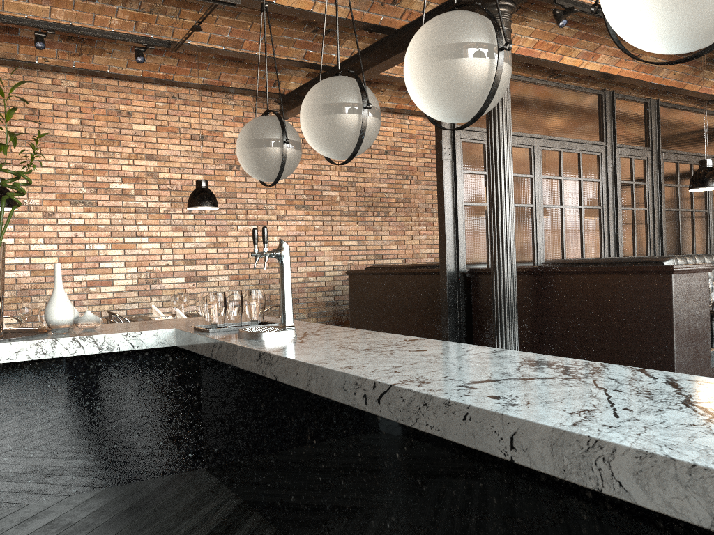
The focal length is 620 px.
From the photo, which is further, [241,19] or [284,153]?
[241,19]

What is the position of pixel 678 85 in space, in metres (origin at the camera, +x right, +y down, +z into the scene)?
(4.38, -2.48, 8.42)

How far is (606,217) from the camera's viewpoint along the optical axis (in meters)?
6.91

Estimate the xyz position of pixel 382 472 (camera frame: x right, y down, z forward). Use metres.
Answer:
(0.09, 0.71, 2.13)

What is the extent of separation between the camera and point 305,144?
28.5 feet

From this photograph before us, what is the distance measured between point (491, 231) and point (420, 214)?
4.80 meters

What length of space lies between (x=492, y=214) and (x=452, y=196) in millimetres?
844

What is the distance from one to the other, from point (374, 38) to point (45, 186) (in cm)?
404

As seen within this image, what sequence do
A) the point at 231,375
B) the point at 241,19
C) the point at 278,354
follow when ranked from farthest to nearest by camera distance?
1. the point at 241,19
2. the point at 231,375
3. the point at 278,354

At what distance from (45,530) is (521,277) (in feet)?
12.4

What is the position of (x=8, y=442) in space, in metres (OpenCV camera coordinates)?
(-1.85, 0.93, 3.28)

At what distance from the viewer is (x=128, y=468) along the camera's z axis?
3.60 meters

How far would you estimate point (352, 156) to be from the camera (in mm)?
2509

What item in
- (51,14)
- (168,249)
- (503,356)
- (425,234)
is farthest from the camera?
(425,234)

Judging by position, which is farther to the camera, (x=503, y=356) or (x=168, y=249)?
(x=168, y=249)

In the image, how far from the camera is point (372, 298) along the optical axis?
7.10 metres

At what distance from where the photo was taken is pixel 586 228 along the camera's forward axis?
22.2 feet

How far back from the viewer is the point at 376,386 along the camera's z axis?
1776mm

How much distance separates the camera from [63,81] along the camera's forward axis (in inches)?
278

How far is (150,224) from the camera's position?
24.8ft

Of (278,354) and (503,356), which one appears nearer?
(503,356)

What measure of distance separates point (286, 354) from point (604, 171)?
564 cm

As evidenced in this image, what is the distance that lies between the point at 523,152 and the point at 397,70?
2075mm
